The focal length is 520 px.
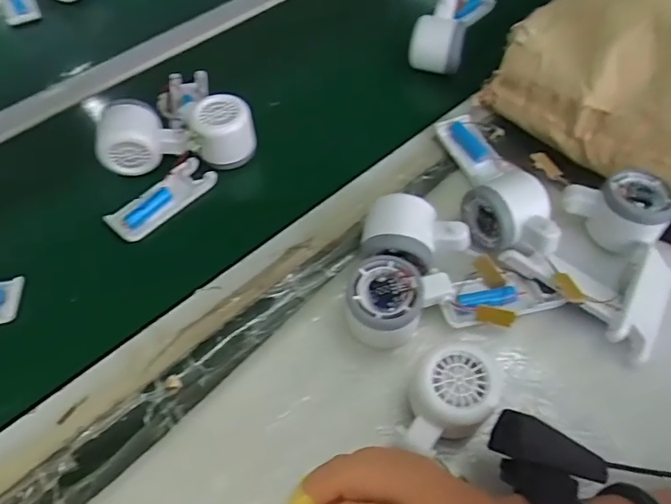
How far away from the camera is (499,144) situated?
0.541 metres

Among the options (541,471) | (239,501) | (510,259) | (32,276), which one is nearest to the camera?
(541,471)

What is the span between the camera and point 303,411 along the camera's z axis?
39.2cm

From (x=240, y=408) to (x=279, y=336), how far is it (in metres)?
0.063

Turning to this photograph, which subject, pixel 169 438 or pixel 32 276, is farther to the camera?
pixel 32 276

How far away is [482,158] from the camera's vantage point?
0.508m

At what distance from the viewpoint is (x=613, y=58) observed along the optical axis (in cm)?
48.5

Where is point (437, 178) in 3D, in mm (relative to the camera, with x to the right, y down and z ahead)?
(100, -72, 507)

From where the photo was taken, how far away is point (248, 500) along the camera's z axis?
1.173 feet

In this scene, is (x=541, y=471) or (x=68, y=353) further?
(x=68, y=353)

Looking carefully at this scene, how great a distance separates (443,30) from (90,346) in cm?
51.7

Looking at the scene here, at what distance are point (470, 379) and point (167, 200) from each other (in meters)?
0.326

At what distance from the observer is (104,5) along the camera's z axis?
737mm

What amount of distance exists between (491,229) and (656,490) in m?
0.215

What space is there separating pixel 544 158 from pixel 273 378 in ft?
1.030

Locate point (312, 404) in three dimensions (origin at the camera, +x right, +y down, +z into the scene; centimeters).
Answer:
(-1.7, 11.6, 39.4)

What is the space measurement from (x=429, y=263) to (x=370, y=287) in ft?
0.183

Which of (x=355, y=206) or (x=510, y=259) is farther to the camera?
(x=355, y=206)

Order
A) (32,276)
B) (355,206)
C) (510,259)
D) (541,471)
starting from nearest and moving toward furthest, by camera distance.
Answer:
(541,471), (510,259), (355,206), (32,276)

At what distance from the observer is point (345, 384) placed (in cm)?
39.6

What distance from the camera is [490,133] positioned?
54.3 centimetres

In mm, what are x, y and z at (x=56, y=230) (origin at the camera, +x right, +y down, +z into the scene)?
(-301, -24, 558)

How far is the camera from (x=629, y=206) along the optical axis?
42.8 cm
